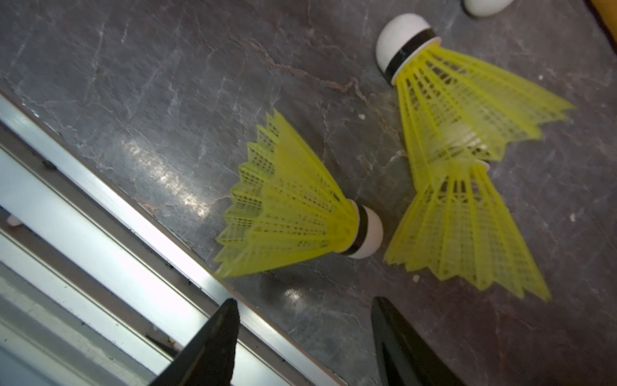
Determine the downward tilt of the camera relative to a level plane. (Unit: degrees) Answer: approximately 79 deg
